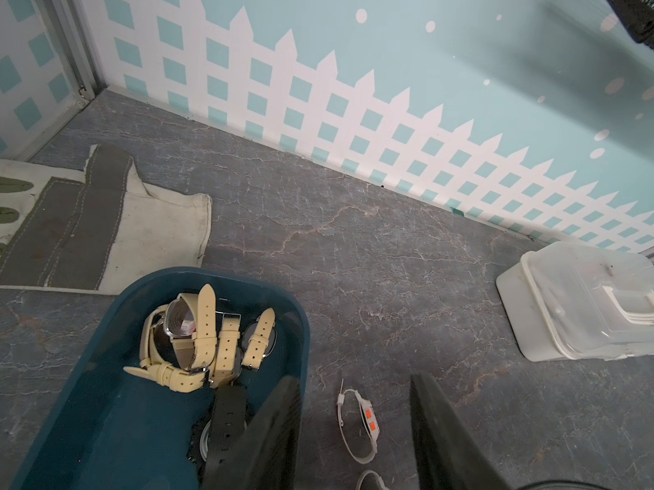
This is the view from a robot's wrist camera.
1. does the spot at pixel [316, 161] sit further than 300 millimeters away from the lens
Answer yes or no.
Yes.
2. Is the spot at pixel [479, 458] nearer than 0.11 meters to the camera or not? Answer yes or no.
Yes.
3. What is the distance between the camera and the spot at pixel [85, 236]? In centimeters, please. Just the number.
31
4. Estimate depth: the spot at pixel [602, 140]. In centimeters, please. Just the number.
42
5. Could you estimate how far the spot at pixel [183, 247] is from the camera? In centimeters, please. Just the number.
34
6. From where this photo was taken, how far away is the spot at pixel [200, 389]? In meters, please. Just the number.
0.28
